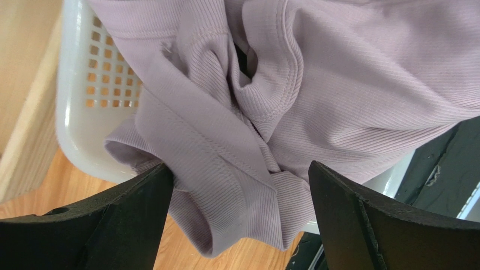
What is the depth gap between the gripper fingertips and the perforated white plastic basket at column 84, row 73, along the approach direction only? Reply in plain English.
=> 2.9 inches in the pointing direction.
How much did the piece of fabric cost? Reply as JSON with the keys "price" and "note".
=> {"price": null, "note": "The price can't be told from the photo."}
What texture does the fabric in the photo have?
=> The fabric has a fine ribbed texture of thin parallel lines.
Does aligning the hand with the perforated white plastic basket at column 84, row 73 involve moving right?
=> no
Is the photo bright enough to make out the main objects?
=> Yes, it is bright enough.
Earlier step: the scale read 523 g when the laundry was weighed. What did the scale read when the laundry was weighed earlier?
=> The scale read 523 g.
